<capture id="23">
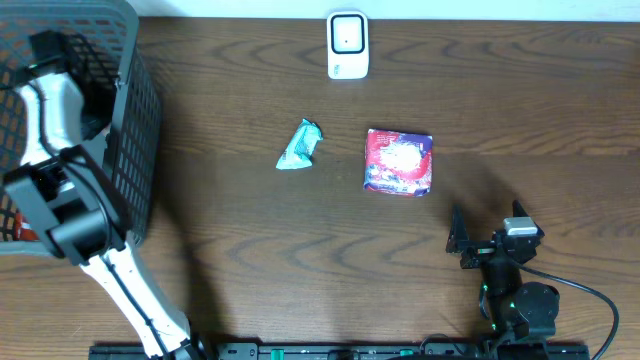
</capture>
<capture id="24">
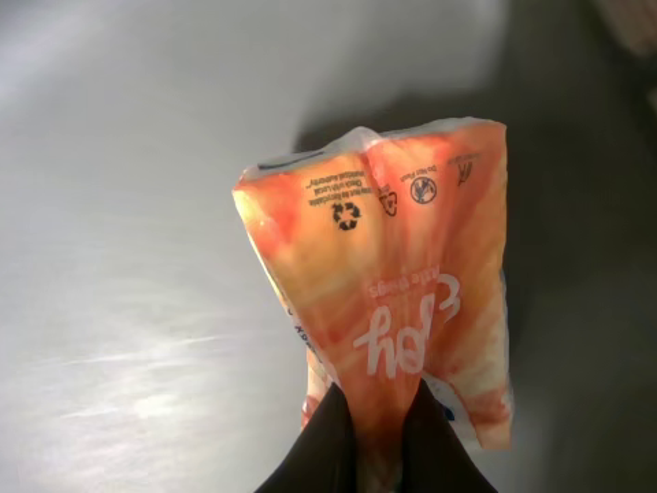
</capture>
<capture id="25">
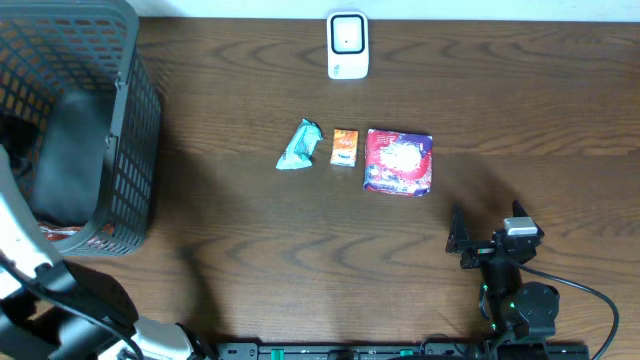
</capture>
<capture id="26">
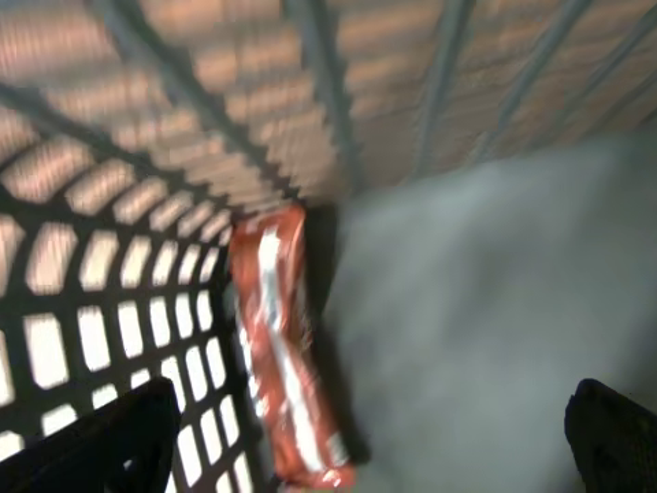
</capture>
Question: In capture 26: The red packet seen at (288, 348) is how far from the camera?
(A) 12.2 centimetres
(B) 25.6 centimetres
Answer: B

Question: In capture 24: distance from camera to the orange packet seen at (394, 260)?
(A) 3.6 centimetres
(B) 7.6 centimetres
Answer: B

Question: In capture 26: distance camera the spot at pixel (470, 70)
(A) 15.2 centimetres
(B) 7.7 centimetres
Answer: A

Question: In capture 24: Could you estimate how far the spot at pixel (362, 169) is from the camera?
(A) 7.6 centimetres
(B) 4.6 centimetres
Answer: A

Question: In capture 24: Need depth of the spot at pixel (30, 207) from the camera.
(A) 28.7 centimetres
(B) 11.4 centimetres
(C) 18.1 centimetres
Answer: B

